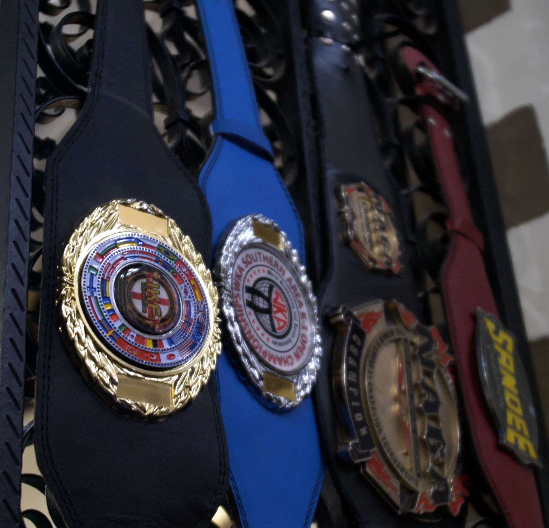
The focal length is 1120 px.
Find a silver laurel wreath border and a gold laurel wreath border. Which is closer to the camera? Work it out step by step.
Silver laurel wreath border: at (233, 326), depth ~ 86.2 cm
Gold laurel wreath border: at (87, 342), depth ~ 74.8 cm
Comparison: 74.8 < 86.2
Closer to the camera: gold laurel wreath border
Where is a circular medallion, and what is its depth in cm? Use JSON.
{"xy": [398, 407], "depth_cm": 98.5}
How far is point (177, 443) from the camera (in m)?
0.779
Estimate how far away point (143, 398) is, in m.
0.766
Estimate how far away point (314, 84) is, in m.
1.111
